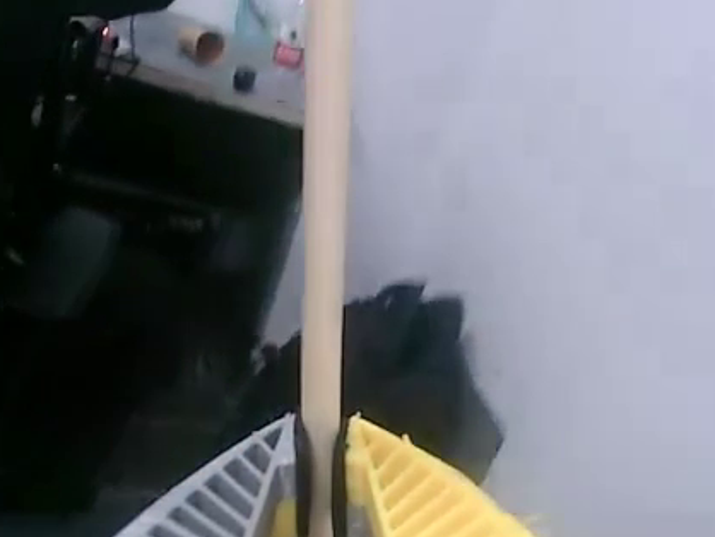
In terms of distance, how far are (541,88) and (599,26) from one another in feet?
0.263

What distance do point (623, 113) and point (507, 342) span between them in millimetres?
244

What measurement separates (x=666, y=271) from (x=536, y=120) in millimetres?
223

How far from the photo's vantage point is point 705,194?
2.047ft

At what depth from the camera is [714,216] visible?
0.616m

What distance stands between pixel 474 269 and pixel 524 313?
0.090 metres

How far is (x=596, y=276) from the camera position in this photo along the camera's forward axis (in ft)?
2.296

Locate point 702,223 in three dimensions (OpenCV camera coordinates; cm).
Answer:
(28.0, -3.7, 62.4)

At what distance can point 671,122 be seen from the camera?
657 mm

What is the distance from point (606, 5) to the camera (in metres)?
0.731

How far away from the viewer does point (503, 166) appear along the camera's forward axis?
818 mm

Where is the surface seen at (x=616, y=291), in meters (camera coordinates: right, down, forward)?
(0.230, 0.020, 0.680)

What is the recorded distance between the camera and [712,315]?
1.995 ft

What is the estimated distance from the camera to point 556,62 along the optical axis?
2.544ft

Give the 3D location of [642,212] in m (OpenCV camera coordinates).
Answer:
(0.247, -0.048, 0.669)

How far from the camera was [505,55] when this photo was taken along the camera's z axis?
838 mm
